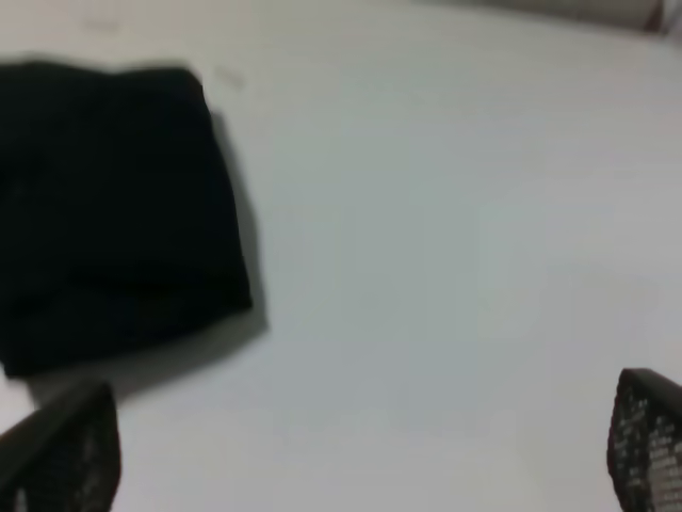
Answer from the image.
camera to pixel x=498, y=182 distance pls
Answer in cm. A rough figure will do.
48

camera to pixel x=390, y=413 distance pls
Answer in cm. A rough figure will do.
35

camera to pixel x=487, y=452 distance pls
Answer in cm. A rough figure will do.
35

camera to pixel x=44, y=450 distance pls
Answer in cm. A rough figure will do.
10

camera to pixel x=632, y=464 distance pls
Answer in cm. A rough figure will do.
12

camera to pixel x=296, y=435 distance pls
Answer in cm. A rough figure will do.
34

